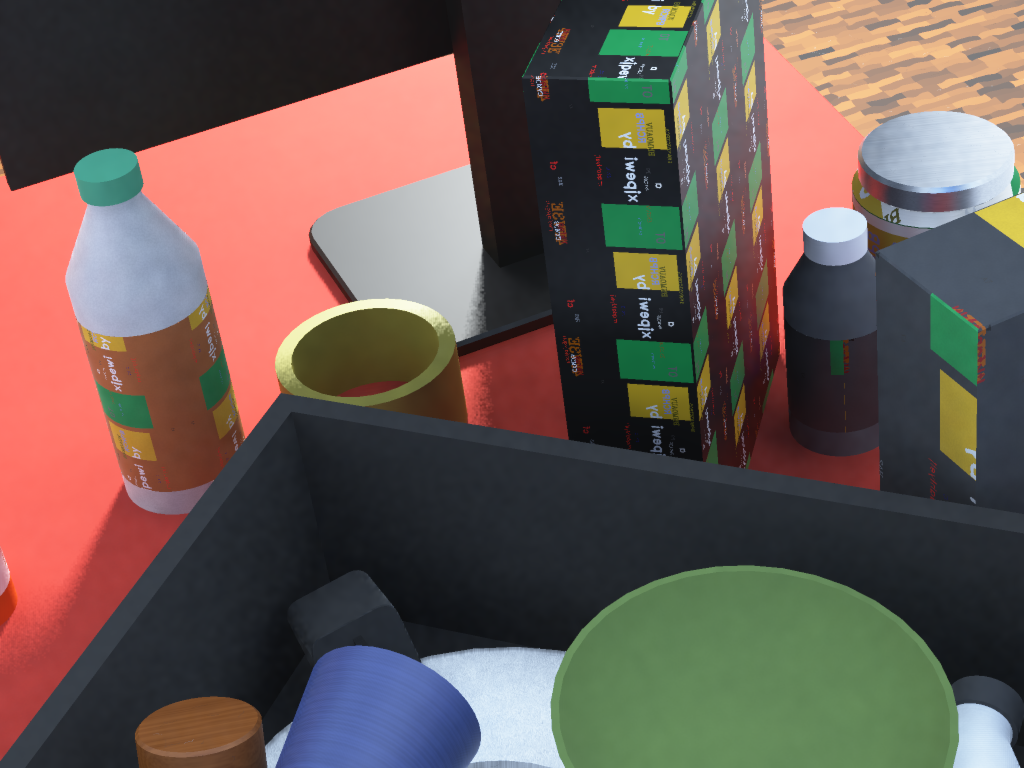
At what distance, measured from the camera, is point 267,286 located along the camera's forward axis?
1246 mm

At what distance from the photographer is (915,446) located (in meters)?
0.888

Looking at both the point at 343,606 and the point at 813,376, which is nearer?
the point at 343,606

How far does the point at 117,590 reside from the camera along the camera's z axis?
1.048 metres

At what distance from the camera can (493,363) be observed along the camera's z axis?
1.160m

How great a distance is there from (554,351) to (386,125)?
28.0 cm

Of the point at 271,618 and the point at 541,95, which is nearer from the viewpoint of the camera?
the point at 541,95

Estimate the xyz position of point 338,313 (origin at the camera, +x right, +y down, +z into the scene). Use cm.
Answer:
(-9.1, -3.7, 113.0)

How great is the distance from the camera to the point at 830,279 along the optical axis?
1.013 m

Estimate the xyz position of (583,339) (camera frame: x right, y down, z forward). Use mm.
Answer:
(31, -19, 925)

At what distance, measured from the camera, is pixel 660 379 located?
92.8 centimetres

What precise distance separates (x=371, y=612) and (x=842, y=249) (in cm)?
28.3

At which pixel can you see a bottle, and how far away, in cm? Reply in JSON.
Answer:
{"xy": [150, 339], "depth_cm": 102.5}

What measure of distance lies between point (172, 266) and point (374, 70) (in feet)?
0.625

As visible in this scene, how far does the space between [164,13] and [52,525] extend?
264 millimetres

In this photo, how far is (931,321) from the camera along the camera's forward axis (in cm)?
83.8

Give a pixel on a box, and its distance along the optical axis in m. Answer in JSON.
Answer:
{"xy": [657, 222], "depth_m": 0.878}

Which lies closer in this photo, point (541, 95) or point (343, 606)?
point (541, 95)

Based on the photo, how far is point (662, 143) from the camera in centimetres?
85.5
